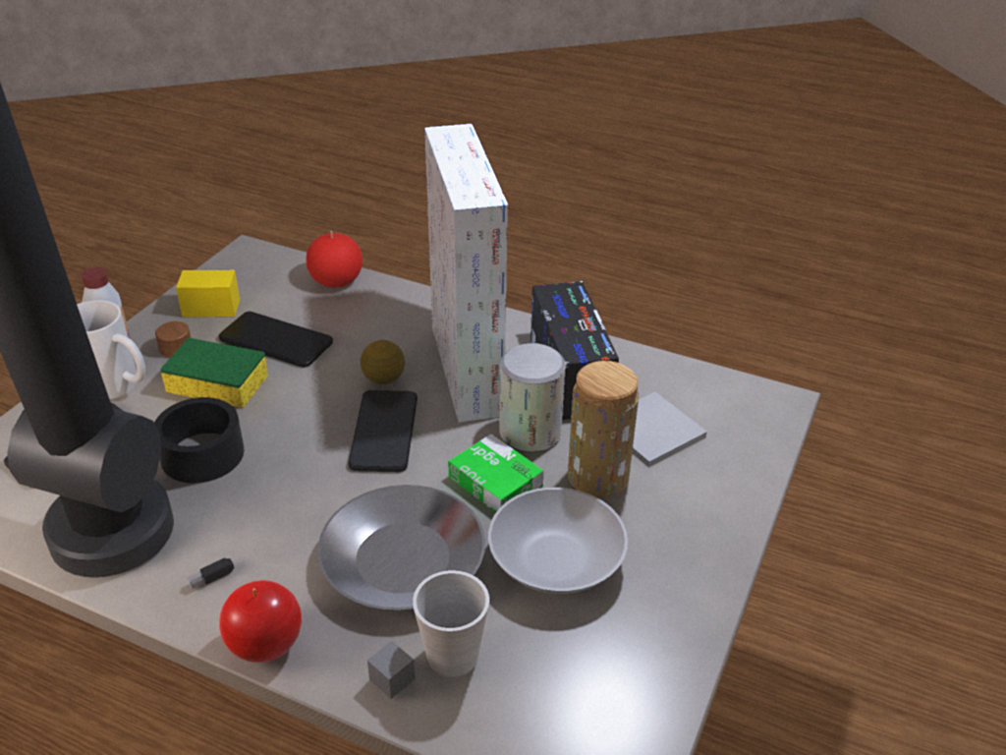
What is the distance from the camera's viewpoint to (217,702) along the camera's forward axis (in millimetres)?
1637

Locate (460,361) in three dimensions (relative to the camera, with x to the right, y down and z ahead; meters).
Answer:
(-0.050, -0.019, 1.190)

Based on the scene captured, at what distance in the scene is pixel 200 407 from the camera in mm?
1202

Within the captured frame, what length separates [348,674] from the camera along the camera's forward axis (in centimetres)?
96.2

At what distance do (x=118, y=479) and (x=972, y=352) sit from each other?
6.683 feet

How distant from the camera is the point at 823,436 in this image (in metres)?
2.156

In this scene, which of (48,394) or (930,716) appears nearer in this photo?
(48,394)

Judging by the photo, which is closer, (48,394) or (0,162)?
(0,162)

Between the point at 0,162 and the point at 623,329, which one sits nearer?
the point at 0,162

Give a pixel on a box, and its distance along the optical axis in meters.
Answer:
(467, 267), 1.114 meters

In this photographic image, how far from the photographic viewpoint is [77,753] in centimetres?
156.3

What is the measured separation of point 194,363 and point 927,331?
1840 millimetres

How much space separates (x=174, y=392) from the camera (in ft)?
4.201

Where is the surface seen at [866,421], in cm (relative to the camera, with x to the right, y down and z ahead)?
(78.0, 9.4, 219.8)

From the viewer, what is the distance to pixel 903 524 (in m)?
1.960

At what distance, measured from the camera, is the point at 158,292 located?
255.4cm

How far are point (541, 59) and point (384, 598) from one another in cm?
311.7

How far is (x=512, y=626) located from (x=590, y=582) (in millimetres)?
92

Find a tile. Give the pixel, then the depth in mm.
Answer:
(662,430), 1228 mm
